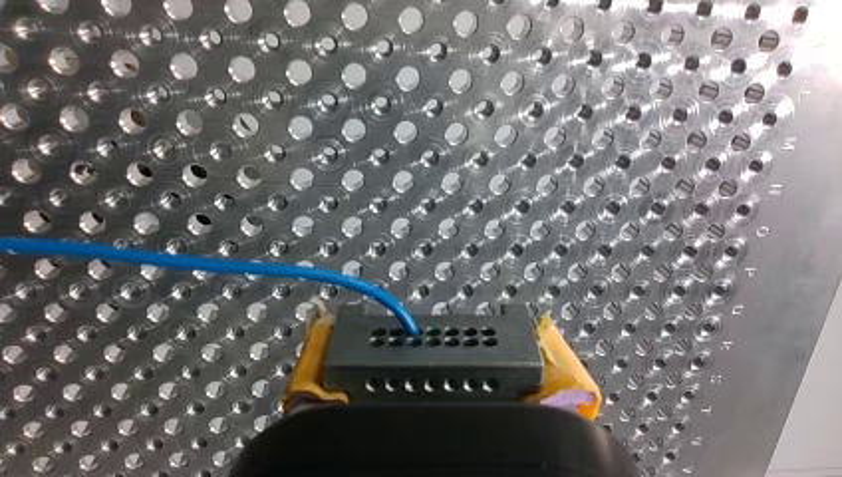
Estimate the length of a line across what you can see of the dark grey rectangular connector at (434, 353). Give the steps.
True span ≈ 4.0 cm
Endpoints: (328, 353), (539, 353)
Span in the image = 539 − 328 = 211 px
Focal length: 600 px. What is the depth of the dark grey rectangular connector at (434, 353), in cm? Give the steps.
Depth = focal length × true span ÷ span in the image = 600 × 4.0 ÷ 211 = 11.4 cm
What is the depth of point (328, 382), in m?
0.11
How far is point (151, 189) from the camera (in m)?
0.23
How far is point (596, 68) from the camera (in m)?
0.23
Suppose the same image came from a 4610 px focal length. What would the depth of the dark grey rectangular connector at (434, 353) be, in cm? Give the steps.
Depth = focal length × true span ÷ span in the image = 4610 × 4.0 ÷ 211 = 87.4 cm
